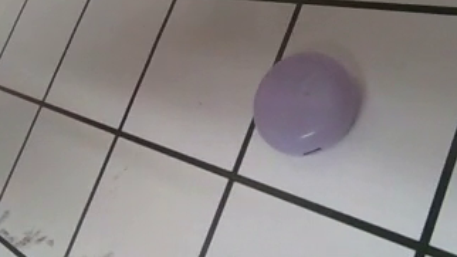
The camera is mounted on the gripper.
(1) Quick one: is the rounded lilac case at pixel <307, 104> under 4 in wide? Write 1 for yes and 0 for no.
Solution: 1
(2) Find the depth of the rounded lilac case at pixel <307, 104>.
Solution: 0.248 m
